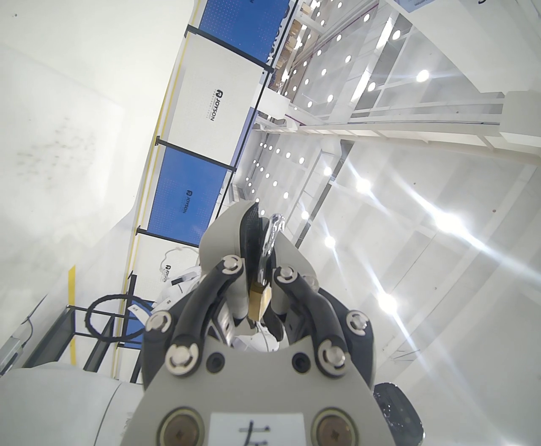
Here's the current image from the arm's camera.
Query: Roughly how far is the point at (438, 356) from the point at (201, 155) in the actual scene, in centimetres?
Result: 674.1 cm
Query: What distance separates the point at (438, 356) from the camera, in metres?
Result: Maybe 4.385 m.
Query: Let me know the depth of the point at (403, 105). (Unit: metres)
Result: Close to 5.609 m.
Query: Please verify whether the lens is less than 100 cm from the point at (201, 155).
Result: No
